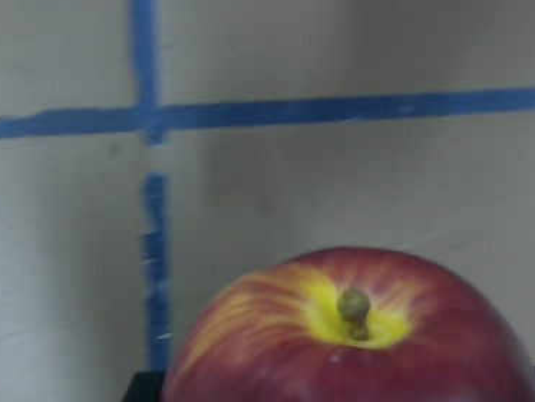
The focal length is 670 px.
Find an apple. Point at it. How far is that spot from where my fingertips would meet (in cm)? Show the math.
Where the fingertips would meet: pixel (343, 390), depth ~ 16.0 cm
Apple: pixel (347, 371), depth ~ 11.7 cm
Ahead = object depth - fingertip depth = 11.7 - 16.0 = -4.3 cm
Right of the fingertips ~ -0.3 cm
Down from the fingertips ~ -1.9 cm
Distance = sqrt(ahead**2 + right**2 + down**2) = sqrt((-4.3)**2 + (-0.3)**2 + (-1.9)**2) = 4.7 cm
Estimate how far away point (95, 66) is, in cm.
25.0
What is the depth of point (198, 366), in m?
0.13
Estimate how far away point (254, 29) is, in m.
0.26
